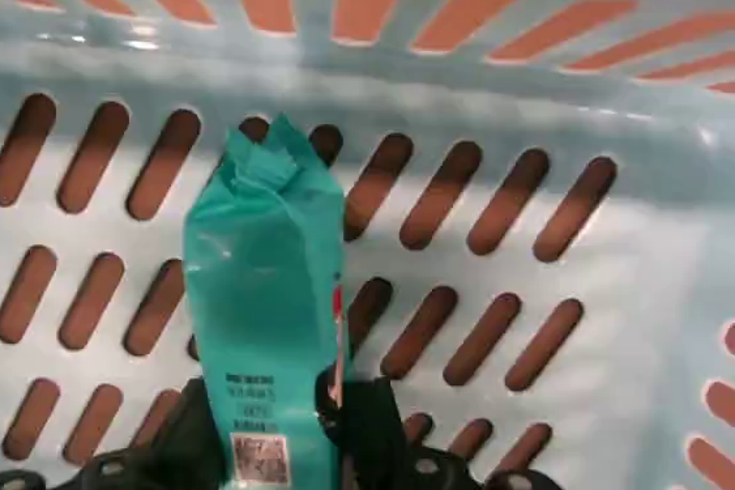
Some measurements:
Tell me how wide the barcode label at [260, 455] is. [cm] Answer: 1.3 cm
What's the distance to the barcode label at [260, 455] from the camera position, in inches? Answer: 4.6 in
